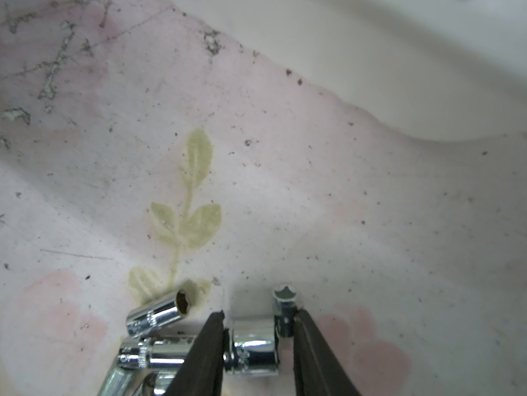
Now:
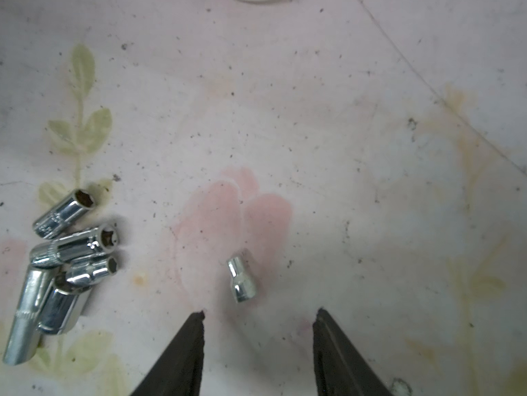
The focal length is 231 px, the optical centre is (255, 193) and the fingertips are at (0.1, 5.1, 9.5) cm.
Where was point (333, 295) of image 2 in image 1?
out of view
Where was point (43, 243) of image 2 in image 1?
[132, 342]
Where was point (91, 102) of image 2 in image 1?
[201, 194]
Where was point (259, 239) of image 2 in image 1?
[366, 388]
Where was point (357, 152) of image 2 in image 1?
[499, 322]
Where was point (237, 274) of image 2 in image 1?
out of view
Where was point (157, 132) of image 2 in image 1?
[270, 243]
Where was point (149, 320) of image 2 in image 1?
out of view
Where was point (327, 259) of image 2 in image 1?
out of view
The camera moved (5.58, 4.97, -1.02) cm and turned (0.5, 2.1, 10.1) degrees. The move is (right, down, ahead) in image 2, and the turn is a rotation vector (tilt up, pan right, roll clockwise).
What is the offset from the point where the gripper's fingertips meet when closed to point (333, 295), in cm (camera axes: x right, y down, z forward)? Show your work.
In image 1: out of view, so can't triangulate
Estimated depth ≈ 10.8 cm
Right of the camera ≈ 3.7 cm
Down from the camera ≈ 4.5 cm
Offset = (right, down, depth) − fingertips = (3.7, 4.5, 10.8) − (0.1, 5.1, 9.5) = (3.6, -0.6, 1.3) cm
Between the fingers? maybe
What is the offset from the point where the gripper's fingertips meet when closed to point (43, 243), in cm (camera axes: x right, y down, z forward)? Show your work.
In image 1: (132, 342)
Lens distortion: small
Without the rotation = (132, 342) rotated by (-0.5, -2.1, -10.1) degrees = (149, 368)
Shift in y = 368 − 243 = 125 px
Pixels from centre = 368 − 193 = 175 px
Depth = (focal length × move down − pixels from centre × move ahead) / shift = (231 × 4.97 − 175 × (-1.02)) / 125 = (1148.07 − (-178.5)) / 125 = 1326.57 / 125 = 10.6 cm
Right of the camera ≈ -9.8 cm
Down from the camera ≈ 2.1 cm
Offset = (right, down, depth) − fingertips = (-9.8, 2.1, 10.6) − (0.1, 5.1, 9.5) = (-9.9, -3.0, 1.1) cm
Between the fingers? no
